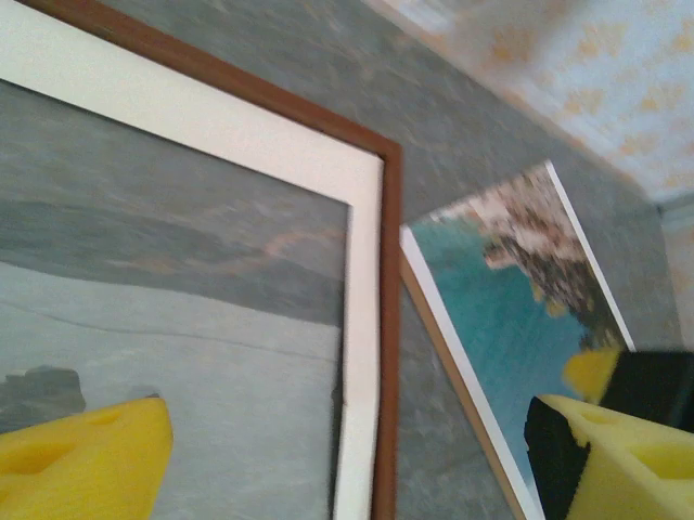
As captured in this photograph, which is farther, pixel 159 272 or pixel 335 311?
pixel 335 311

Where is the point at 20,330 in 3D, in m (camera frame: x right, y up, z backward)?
(-0.154, -0.034, -0.203)

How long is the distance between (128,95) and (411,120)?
247 millimetres

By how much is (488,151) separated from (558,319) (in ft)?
0.644

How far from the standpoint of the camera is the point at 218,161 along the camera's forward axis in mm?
283

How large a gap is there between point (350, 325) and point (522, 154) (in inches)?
13.13

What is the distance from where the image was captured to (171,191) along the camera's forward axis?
0.855 ft

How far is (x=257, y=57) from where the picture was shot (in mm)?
323

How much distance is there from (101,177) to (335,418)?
8.12 inches

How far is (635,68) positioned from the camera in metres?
0.492

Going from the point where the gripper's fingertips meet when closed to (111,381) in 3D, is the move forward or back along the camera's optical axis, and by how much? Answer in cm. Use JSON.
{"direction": "forward", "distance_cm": 12.4}

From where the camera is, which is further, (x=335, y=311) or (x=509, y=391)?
(x=509, y=391)

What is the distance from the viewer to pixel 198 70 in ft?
0.938

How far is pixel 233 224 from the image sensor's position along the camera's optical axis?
0.910ft

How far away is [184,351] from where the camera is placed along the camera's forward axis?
0.241 meters

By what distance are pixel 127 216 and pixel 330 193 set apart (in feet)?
0.468

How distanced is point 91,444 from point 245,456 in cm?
19.3

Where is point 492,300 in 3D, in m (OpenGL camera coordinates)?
(0.142, -0.037, -0.400)

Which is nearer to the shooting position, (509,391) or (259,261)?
(259,261)

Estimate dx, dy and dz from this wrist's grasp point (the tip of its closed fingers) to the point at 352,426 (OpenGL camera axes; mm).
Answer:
(6, -73, -184)

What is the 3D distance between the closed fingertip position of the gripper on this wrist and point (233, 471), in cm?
17.9

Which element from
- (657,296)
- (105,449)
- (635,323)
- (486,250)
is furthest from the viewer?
(657,296)

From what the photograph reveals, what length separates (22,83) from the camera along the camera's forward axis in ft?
0.747

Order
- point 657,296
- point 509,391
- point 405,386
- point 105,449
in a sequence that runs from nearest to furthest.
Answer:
point 105,449 < point 405,386 < point 509,391 < point 657,296

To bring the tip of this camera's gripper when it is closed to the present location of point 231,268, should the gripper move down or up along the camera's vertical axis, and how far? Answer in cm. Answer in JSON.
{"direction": "up", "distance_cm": 3.0}

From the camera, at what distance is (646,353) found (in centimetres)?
22.3

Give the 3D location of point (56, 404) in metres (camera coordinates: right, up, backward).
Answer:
(-0.137, -0.069, -0.203)
